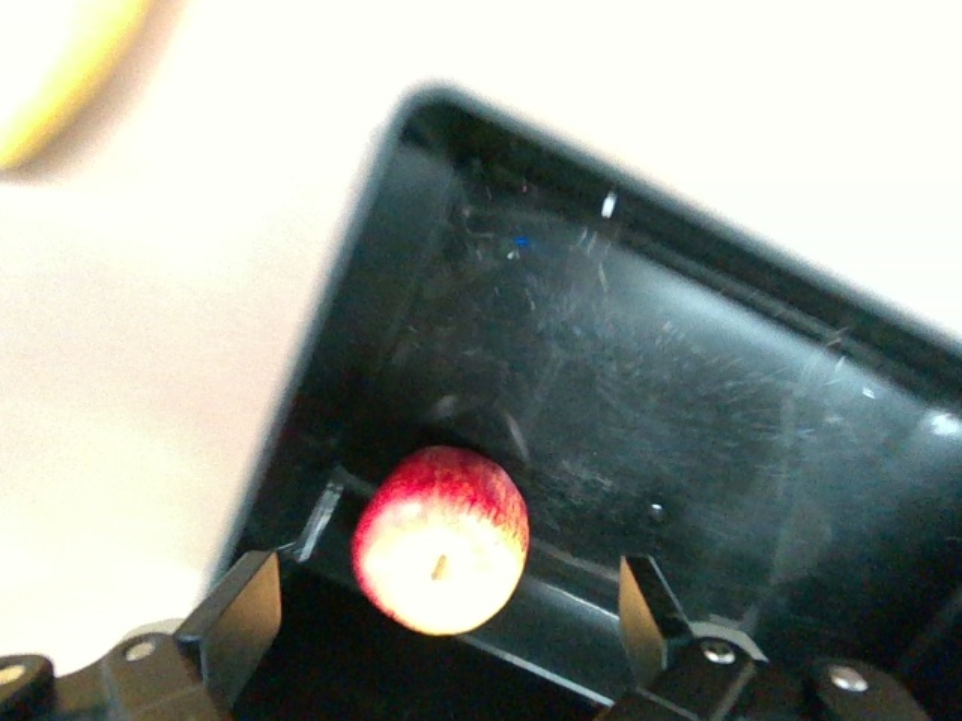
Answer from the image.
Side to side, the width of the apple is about 7 cm.
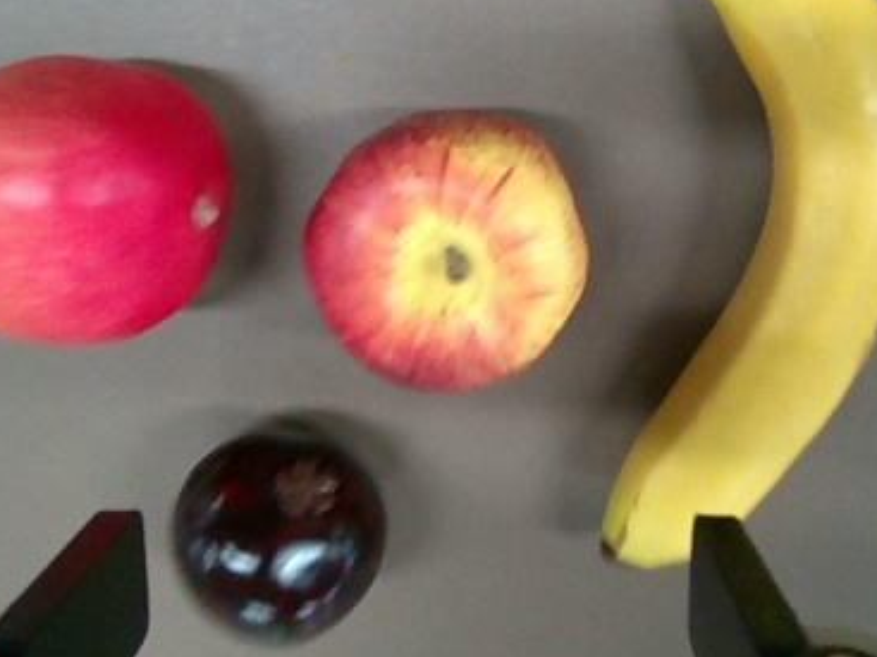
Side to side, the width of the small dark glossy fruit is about 6 cm.
